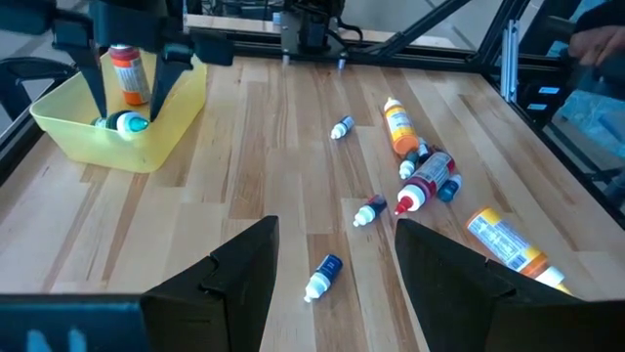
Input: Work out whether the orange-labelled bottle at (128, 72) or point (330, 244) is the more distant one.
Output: orange-labelled bottle at (128, 72)
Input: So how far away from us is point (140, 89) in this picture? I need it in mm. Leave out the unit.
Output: 433
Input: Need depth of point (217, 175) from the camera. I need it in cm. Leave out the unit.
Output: 38
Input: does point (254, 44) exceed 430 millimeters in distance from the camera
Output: yep
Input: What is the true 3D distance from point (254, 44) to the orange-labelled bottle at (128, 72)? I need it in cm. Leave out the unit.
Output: 26
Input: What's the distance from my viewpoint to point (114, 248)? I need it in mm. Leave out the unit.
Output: 299
